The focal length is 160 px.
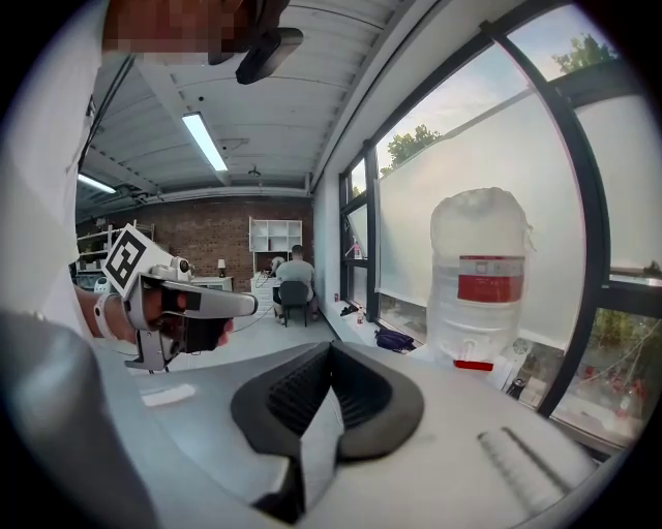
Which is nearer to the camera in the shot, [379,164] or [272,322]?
[379,164]

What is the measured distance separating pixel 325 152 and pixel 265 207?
1.89m

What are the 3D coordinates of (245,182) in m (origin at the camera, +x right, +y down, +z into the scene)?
(-1.954, -1.879, 3.098)

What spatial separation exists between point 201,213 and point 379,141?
147.22 inches

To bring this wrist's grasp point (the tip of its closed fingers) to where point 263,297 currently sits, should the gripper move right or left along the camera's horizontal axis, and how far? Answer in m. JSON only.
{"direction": "left", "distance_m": 1.236}

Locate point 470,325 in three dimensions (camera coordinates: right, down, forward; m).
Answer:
(0.307, 0.137, 0.261)

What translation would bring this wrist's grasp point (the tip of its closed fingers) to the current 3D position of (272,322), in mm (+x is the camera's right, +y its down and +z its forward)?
(-1005, 985, 2431)

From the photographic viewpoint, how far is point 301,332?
89.76 inches

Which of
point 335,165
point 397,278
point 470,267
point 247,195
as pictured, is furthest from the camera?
point 247,195

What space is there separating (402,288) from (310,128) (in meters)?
2.31

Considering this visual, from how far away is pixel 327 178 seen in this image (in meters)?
2.52

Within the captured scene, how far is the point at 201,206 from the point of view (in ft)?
9.23

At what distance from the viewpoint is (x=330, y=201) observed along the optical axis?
100.58 inches

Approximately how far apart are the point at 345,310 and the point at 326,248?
3.571 feet

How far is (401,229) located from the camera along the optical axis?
134.9cm

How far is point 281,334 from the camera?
2.18m

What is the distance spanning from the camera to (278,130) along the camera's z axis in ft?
5.56

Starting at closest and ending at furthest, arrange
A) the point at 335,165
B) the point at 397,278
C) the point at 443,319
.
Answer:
the point at 443,319, the point at 397,278, the point at 335,165

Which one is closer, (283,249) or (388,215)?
(388,215)

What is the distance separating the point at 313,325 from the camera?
98.08 inches

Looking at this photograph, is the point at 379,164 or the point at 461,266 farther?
the point at 379,164

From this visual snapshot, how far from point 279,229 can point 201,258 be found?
1.94 metres

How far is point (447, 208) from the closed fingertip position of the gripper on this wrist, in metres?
0.41

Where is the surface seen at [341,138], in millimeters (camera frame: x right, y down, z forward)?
(146, -1598, 1678)

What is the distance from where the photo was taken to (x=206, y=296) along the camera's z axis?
13.2cm

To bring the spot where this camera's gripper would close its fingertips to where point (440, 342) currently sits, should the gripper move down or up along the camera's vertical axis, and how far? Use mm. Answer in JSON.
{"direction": "down", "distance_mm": 156}

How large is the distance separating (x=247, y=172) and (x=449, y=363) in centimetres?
378.0
